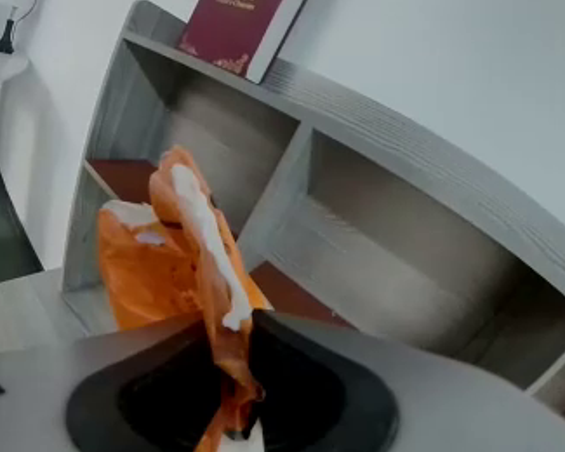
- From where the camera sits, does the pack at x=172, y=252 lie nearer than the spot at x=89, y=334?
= yes
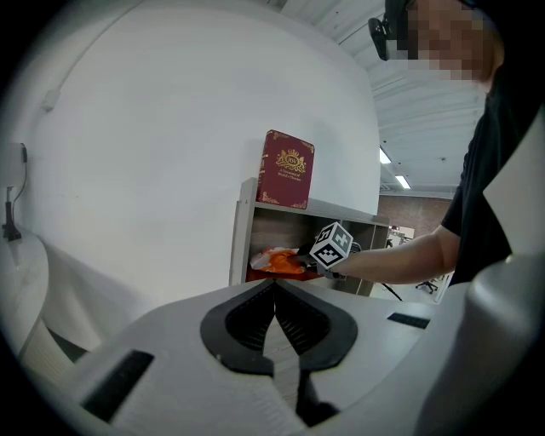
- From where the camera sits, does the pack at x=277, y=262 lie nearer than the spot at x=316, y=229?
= yes
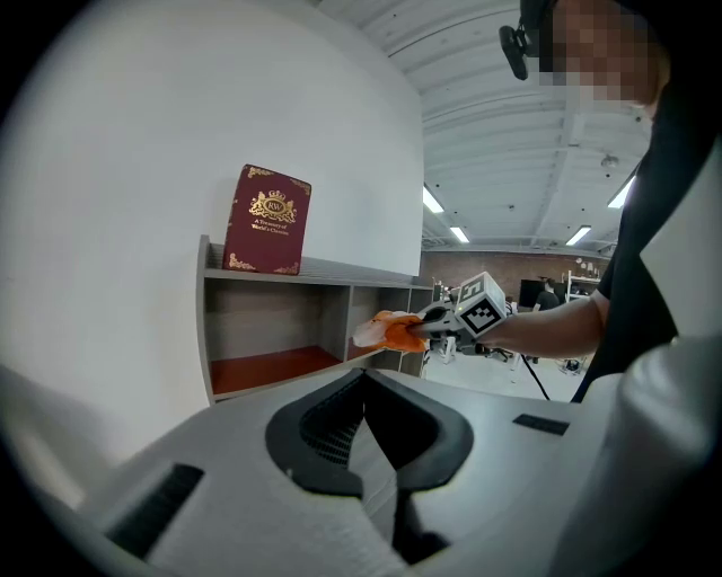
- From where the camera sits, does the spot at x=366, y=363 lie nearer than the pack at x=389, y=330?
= no
